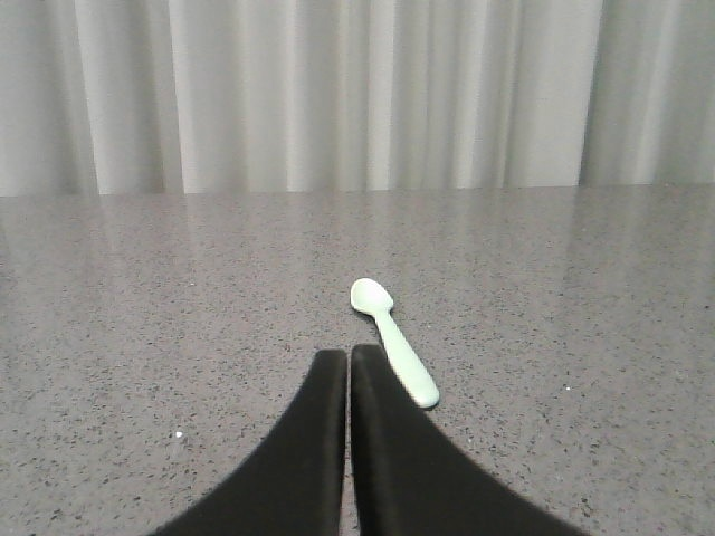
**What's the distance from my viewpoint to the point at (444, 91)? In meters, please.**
0.786 meters

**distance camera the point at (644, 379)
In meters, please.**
0.342 meters

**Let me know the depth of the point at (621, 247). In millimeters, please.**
566 millimeters

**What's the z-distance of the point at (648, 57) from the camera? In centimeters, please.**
76.7 centimeters

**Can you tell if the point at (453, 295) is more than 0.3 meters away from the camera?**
yep

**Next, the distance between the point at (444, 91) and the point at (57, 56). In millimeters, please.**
530 millimeters

